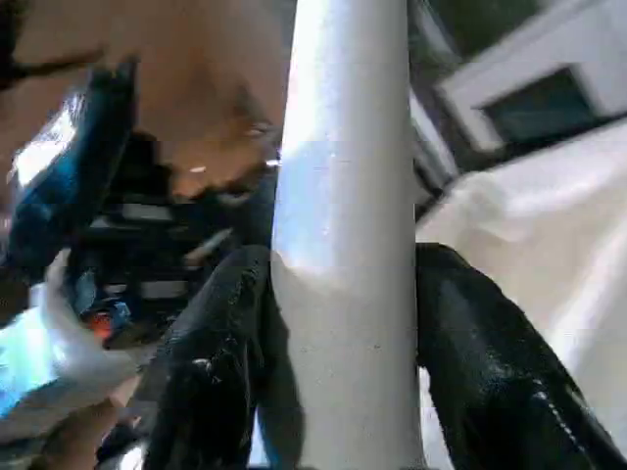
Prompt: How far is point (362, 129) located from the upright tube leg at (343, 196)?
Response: 1.9 centimetres

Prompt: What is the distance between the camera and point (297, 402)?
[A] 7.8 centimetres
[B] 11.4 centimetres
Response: A

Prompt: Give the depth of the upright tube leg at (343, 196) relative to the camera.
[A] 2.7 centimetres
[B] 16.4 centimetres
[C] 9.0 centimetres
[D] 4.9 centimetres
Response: C

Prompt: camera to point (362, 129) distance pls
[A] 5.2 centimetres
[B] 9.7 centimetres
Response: B

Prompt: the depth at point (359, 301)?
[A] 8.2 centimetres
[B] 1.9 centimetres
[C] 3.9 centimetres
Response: A

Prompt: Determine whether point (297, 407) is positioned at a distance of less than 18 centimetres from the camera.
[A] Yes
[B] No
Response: A

